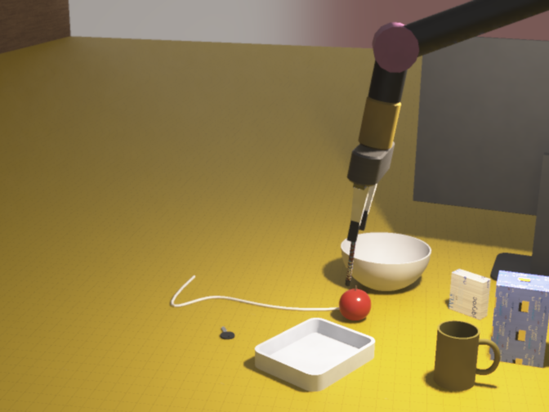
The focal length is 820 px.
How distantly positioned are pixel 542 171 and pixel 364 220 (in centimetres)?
71.3

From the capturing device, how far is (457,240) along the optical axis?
203.3 centimetres

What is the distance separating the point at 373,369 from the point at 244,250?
0.617 m

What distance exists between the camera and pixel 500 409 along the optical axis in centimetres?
128.8

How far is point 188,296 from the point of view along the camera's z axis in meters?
1.696

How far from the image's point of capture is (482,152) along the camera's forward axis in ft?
5.897

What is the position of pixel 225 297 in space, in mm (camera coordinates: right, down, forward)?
(-99, 185, 1682)

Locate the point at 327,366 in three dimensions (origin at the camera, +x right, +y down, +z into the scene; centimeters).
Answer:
(9.0, 27.6, 141.2)

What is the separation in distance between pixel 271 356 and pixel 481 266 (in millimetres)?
653

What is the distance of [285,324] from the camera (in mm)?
1573

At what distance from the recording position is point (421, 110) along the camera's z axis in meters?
1.821

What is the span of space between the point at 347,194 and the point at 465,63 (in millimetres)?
728

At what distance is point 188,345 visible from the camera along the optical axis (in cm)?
149.0

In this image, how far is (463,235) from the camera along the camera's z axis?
6.785 ft

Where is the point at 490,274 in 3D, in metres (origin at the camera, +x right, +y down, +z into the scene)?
(0.477, 0.151, 1.804)

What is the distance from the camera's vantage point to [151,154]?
2.824 metres

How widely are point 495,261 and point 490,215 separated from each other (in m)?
0.383
